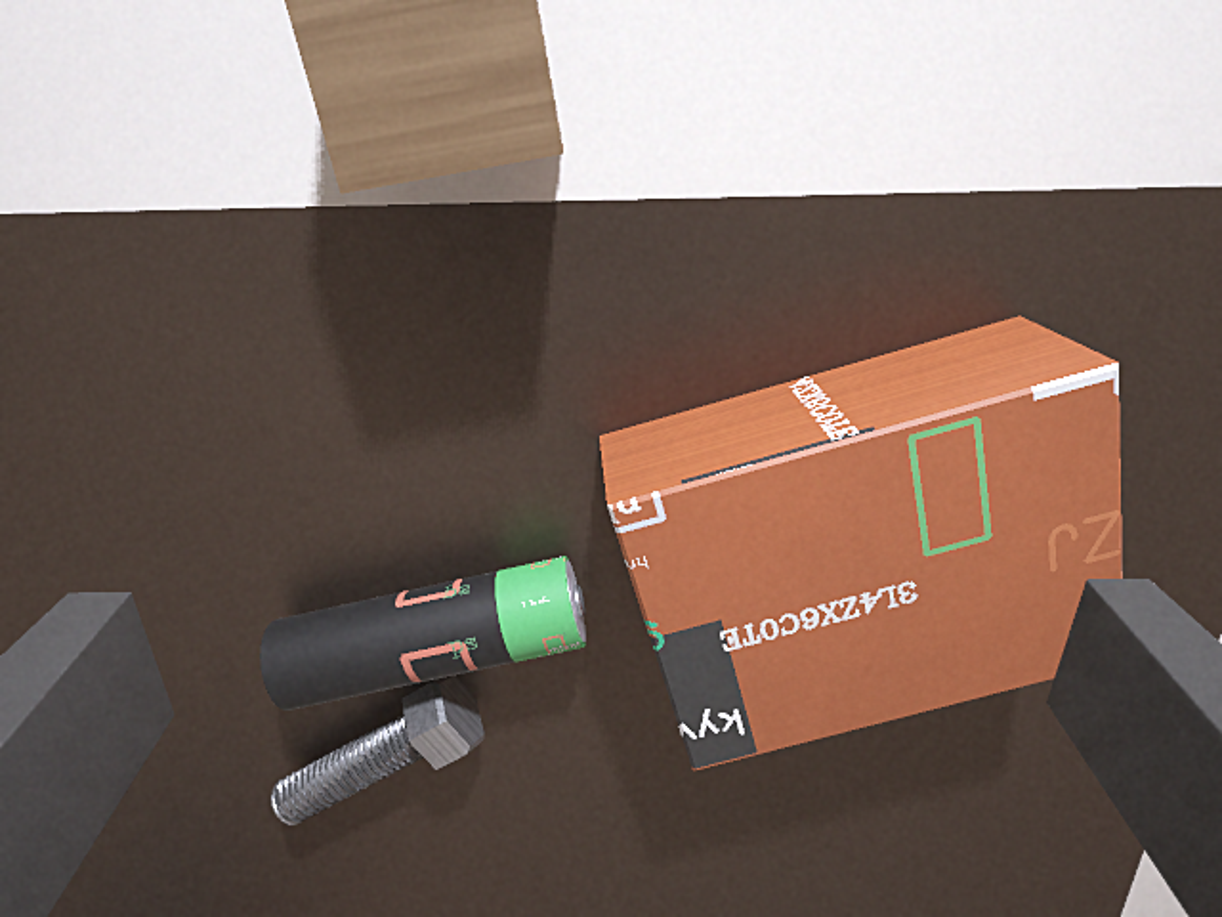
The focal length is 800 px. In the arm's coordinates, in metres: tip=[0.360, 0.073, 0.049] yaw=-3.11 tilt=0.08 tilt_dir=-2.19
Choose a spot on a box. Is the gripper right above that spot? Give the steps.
Box: pixel (871, 535)
Where the gripper would land: (586, 392)
Offset right in the image ≈ 0.052 m
Offset up in the image ≈ -0.019 m
Image right, in the arm's axes = (cos(yaw), sin(yaw)) = (cos(-3.11), sin(-3.11)) = (-1.000, -0.032)
Image up, in the arm's axes = (-sin(yaw), cos(yaw)) = (0.032, -1.000)
Move = offset right × image right + offset up × image up = 0.052 × (-1.000, -0.032) + (-0.019) × (0.032, -1.000) = (-0.053, 0.017) m
New position = tip + move = (0.360, 0.073) + (-0.053, 0.017) = (0.307, 0.090) m
Distance to move = √((-0.053)² + 0.017²) = 0.056 m
Lined up (within 0.02 m)? 0.056 ≥ 0.02, so no
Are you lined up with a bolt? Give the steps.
Bolt: pixel (386, 749)
Where the gripper would land: (586, 392)
Offset right in the image ≈ -0.051 m
Offset up in the image ≈ -0.084 m
Image right, in the arm's axes = (cos(yaw), sin(yaw)) = (cos(-3.11), sin(-3.11)) = (-1.000, -0.032)
Image up, in the arm's axes = (-sin(yaw), cos(yaw)) = (0.032, -1.000)
Move = offset right × image right + offset up × image up = -0.051 × (-1.000, -0.032) + (-0.084) × (0.032, -1.000) = (0.048, 0.086) m
New position = tip + move = (0.360, 0.073) + (0.048, 0.086) = (0.408, 0.159) m
Distance to move = √(0.048² + 0.086²) = 0.098 m
Lined up (within 0.02 m)? 0.098 ≥ 0.02, so no
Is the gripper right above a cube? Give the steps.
Cube: pixel (426, 86)
Where the gripper would land: (586, 392)
Offset right in the image ≈ -0.023 m
Offset up in the image ≈ 0.060 m
Image right, in the arm's axes = (cos(yaw), sin(yaw)) = (cos(-3.11), sin(-3.11)) = (-1.000, -0.032)
Image up, in the arm's axes = (-sin(yaw), cos(yaw)) = (0.032, -1.000)
Move = offset right × image right + offset up × image up = -0.023 × (-1.000, -0.032) + 0.060 × (0.032, -1.000) = (0.025, -0.059) m
New position = tip + move = (0.360, 0.073) + (0.025, -0.059) = (0.385, 0.014) m
Distance to move = √(0.025² + (-0.059)²) = 0.064 m
Lined up (within 0.02 m)? 0.064 ≥ 0.02, so no
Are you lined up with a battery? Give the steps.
Battery: pixel (422, 635)
Where the gripper would land: (586, 392)
Offset right in the image ≈ -0.038 m
Offset up in the image ≈ -0.048 m
Image right, in the arm's axes = (cos(yaw), sin(yaw)) = (cos(-3.11), sin(-3.11)) = (-1.000, -0.032)
Image up, in the arm's axes = (-sin(yaw), cos(yaw)) = (0.032, -1.000)
Move = offset right × image right + offset up × image up = -0.038 × (-1.000, -0.032) + (-0.048) × (0.032, -1.000) = (0.036, 0.049) m
New position = tip + move = (0.360, 0.073) + (0.036, 0.049) = (0.396, 0.122) m
Distance to move = √(0.036² + 0.049²) = 0.061 m
Lined up (within 0.02 m)? 0.061 ≥ 0.02, so no
